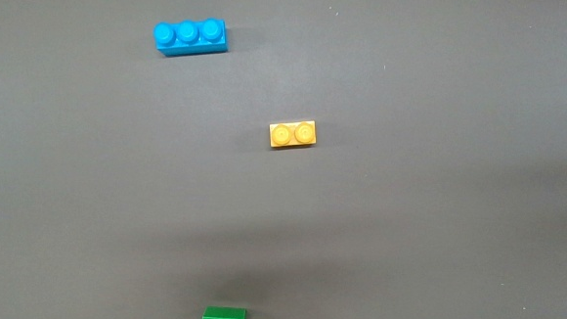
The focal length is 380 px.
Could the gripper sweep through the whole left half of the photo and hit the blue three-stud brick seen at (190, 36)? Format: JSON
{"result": "yes"}
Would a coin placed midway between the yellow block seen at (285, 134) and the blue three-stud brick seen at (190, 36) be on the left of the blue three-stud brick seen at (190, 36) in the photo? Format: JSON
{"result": "no"}
